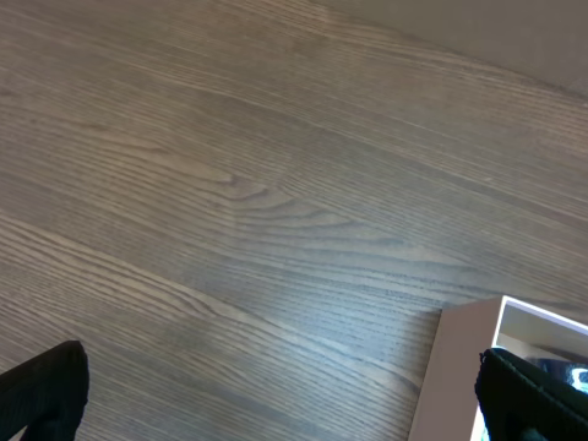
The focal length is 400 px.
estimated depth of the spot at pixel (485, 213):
42 cm.
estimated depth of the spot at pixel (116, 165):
41 cm.
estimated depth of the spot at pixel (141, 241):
38 cm.
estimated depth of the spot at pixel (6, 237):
37 cm.
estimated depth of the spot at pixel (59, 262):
37 cm.
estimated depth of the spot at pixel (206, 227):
39 cm.
